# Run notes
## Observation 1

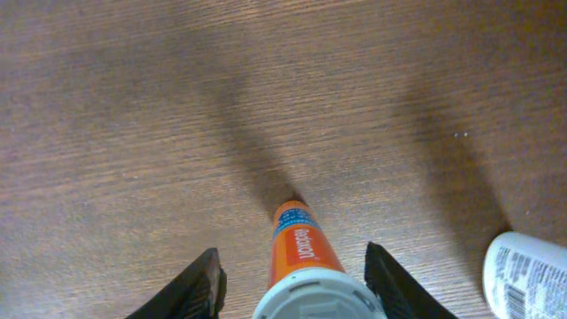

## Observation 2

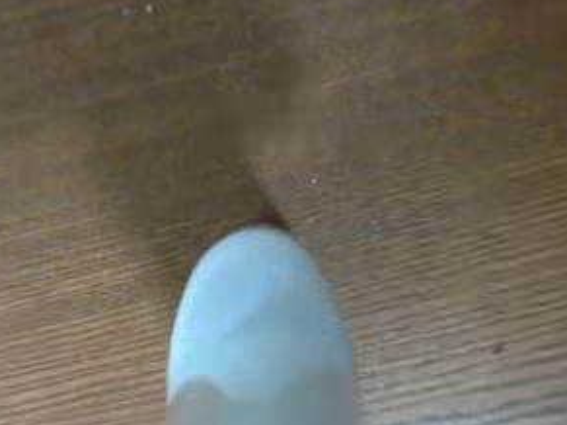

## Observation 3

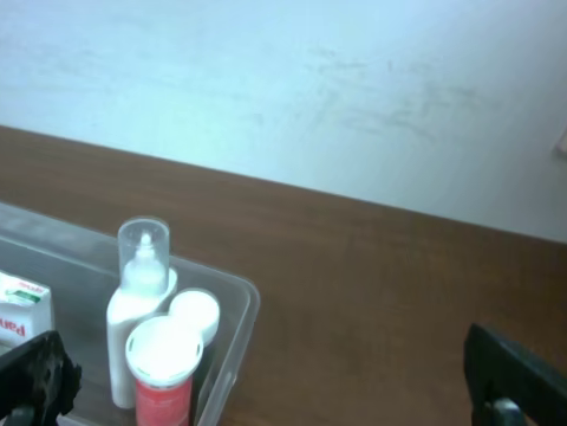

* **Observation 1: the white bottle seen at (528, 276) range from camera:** 16.6 cm
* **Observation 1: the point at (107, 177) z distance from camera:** 20.2 cm
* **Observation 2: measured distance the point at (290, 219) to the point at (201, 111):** 4.3 cm
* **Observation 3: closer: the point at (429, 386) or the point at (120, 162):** The point at (429, 386)
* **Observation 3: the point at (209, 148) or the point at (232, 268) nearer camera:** The point at (232, 268)
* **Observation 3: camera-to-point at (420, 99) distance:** 54.3 cm
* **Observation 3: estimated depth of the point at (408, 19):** 49.6 cm
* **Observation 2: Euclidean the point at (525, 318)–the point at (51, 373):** 14.9 cm
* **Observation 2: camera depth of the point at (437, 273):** 19.7 cm
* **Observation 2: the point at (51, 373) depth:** 19.4 cm
